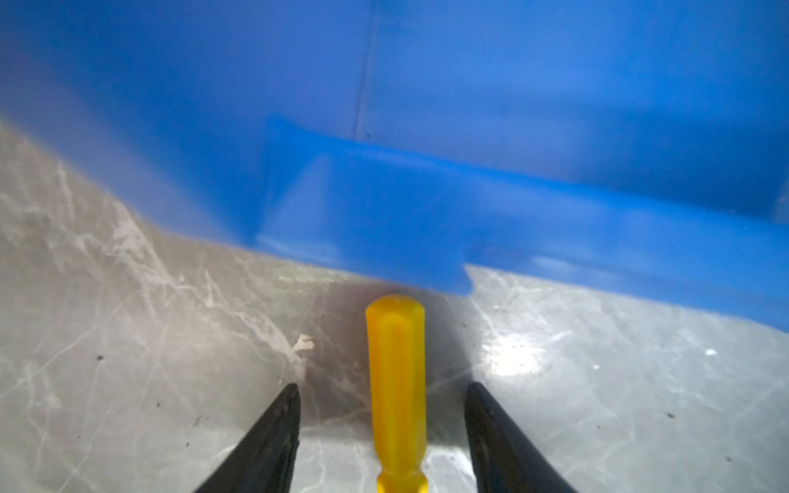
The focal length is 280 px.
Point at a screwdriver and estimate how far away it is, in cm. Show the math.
Position in the image: (395, 312)
Edge pixels: (371, 394), (425, 393)
Span in pixels = √((425 - 371)² + (394 - 393)²) = 54 px
Physical span ≈ 1.7 cm
Depth = focal length × physical span / span in pixels = 280 × 1.7 / 54 = 8.8 cm
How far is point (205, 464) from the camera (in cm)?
11.0
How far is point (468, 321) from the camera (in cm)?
9.6
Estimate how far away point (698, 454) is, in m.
0.097
